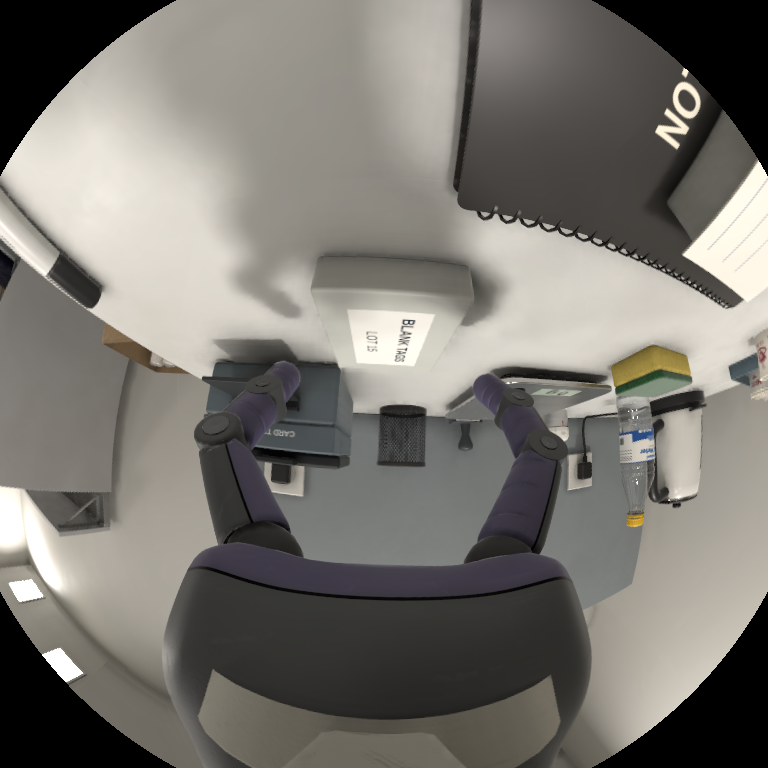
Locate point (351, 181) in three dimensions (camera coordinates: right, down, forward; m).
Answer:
(-0.011, -0.068, 0.070)

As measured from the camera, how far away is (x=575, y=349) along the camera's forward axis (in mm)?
180

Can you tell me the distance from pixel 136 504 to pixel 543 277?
51.51 inches

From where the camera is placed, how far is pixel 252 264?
0.361 ft

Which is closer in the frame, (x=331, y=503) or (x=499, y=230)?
(x=499, y=230)

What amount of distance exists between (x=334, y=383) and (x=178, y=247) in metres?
0.170

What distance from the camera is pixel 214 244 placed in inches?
3.65

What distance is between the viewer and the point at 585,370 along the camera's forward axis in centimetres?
22.3

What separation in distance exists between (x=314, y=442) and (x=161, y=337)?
183 mm

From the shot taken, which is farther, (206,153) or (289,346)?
(289,346)

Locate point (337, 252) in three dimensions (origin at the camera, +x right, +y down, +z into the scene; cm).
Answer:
(-2.1, -5.9, 10.6)

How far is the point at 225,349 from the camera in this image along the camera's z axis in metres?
0.217

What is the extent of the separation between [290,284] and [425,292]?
74mm

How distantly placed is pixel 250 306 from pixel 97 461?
116.9 centimetres

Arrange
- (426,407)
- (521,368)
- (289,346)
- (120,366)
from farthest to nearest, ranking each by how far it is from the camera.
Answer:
1. (120,366)
2. (426,407)
3. (521,368)
4. (289,346)

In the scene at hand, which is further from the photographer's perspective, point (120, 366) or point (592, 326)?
point (120, 366)

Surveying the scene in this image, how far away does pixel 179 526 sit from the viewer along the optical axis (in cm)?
63.9

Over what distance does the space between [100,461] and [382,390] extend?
1.184 meters

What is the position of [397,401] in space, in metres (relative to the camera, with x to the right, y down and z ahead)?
(0.020, 0.026, 0.396)

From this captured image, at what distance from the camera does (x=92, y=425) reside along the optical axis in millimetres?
548

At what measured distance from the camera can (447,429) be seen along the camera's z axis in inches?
19.91

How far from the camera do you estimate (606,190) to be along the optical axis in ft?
0.145

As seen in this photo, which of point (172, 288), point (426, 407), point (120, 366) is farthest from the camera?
point (120, 366)
